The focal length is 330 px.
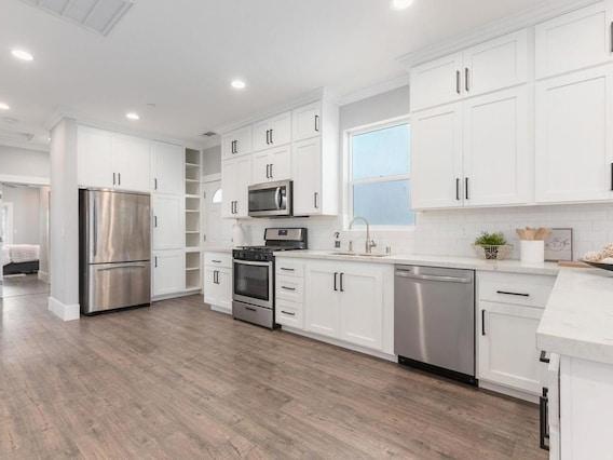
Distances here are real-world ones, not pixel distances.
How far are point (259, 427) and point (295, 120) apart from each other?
3.30m

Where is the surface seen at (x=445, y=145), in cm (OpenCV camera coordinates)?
(119, -73, 284)

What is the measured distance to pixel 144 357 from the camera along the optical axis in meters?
3.08

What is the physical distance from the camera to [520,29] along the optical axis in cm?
248

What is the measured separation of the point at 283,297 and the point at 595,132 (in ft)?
10.1

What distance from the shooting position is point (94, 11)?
7.74ft

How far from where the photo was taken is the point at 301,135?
401cm

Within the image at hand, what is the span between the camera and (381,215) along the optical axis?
3.74m

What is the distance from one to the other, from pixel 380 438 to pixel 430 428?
1.09 feet

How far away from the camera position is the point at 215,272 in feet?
15.9

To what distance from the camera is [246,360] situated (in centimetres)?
301

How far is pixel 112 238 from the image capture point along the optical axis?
4.77m

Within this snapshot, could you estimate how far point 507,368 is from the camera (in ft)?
7.57

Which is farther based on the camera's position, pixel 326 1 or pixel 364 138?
pixel 364 138

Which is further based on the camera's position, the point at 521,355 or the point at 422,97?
the point at 422,97

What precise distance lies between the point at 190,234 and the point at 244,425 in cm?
484

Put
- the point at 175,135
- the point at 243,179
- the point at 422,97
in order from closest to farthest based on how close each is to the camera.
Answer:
1. the point at 422,97
2. the point at 243,179
3. the point at 175,135

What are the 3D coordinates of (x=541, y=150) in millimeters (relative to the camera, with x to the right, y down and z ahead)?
(1694, -574, 2406)

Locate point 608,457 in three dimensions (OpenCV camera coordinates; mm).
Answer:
(634, 477, 702)

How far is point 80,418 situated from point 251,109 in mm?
3707

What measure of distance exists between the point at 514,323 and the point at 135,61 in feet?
12.6

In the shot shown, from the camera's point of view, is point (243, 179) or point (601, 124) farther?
point (243, 179)

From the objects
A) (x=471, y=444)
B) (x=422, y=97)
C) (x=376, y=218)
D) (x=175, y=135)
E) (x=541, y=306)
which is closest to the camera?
(x=471, y=444)
